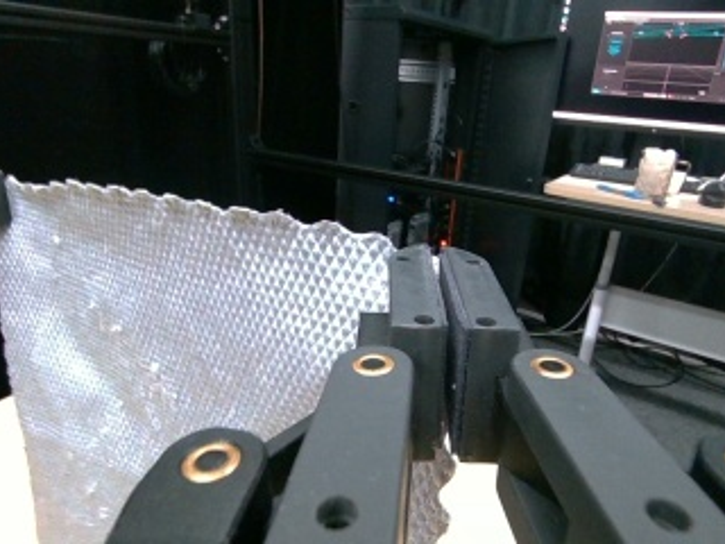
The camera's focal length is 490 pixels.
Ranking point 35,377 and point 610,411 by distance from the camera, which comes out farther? point 35,377
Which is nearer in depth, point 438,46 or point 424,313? point 424,313
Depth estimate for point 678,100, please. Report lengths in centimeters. 126.0 centimetres
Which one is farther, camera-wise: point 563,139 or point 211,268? point 563,139
